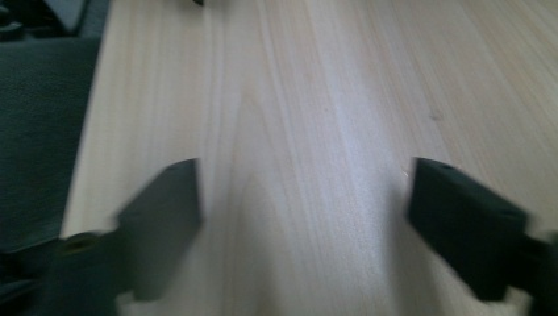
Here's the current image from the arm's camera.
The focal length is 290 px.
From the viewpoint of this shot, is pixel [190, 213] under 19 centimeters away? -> Yes.
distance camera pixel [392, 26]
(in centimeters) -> 14.7 centimeters.
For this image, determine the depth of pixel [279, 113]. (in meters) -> 0.124 meters.
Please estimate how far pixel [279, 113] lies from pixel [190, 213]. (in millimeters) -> 60 millimeters.
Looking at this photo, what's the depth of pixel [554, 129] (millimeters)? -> 117 millimeters.
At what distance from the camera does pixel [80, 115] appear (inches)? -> 8.4 inches.
